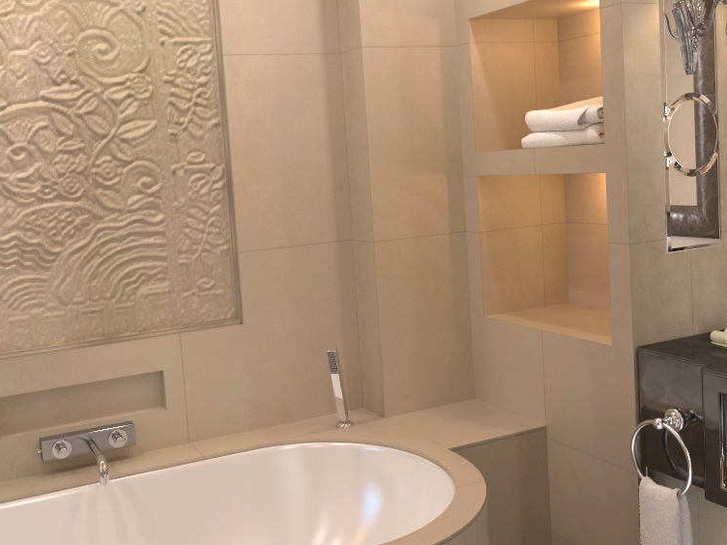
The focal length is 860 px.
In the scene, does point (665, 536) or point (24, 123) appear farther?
point (24, 123)

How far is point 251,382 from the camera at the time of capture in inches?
112

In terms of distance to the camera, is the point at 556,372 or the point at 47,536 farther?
the point at 556,372

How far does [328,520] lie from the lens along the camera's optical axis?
2697 mm

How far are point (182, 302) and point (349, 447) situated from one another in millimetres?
705

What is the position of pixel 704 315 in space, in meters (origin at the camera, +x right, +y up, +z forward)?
(0.97, -0.12, 2.51)

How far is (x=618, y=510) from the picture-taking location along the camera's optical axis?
2.53m

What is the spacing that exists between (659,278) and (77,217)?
170cm

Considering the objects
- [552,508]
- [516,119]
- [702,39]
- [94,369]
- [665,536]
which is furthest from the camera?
[516,119]

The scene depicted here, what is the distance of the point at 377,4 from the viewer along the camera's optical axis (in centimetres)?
278

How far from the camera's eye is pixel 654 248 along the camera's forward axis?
2.40 m

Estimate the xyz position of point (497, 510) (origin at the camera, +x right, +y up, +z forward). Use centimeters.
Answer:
(41, -73, 271)

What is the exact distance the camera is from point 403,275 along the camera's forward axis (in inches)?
115

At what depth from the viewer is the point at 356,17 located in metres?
2.78

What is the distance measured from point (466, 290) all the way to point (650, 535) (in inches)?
41.0

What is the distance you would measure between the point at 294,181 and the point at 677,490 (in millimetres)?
1472

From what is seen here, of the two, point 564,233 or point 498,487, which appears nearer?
point 498,487

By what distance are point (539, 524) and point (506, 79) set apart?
1471 millimetres

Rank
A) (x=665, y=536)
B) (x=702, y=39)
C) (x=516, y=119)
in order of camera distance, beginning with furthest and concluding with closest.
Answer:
(x=516, y=119), (x=702, y=39), (x=665, y=536)

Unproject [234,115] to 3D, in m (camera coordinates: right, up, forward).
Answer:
(-0.42, 0.51, 2.74)

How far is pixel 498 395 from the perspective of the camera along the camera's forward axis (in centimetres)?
298

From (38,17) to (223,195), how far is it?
78 cm

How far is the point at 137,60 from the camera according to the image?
261 centimetres
